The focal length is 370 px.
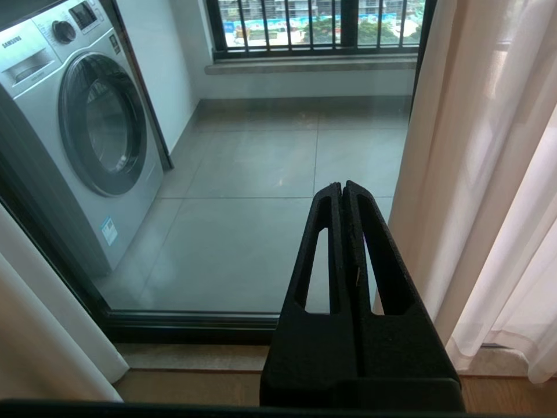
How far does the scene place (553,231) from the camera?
64.3 cm

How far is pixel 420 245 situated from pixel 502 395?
0.501 m

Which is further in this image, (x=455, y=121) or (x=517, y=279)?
(x=517, y=279)

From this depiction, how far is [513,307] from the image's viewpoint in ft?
2.587

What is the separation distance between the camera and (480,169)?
1.710 ft

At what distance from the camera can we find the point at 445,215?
0.573m

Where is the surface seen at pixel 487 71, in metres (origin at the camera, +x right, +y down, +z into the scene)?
(0.261, -0.173, 0.440)

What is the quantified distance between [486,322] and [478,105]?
525 millimetres

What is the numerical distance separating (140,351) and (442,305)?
30.70 inches

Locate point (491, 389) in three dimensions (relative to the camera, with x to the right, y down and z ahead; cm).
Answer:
(51.1, 43.3, 83.5)

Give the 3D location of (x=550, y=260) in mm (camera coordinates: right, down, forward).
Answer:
(540, 103, 683)

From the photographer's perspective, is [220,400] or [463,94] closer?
[463,94]

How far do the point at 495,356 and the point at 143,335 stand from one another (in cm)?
92.4

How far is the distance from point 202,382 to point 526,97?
90.1 cm

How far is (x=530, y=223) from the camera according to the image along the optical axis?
23.83 inches

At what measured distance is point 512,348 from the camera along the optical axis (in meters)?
0.852

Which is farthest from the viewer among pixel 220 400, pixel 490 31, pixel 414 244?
pixel 220 400

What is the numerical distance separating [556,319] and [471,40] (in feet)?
2.178

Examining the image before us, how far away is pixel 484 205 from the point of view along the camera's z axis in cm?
55.6

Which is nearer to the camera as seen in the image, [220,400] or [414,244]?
[414,244]

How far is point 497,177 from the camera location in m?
0.532

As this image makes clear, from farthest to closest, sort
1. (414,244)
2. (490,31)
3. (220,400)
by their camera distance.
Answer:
1. (220,400)
2. (414,244)
3. (490,31)

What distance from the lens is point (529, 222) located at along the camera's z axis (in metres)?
0.604
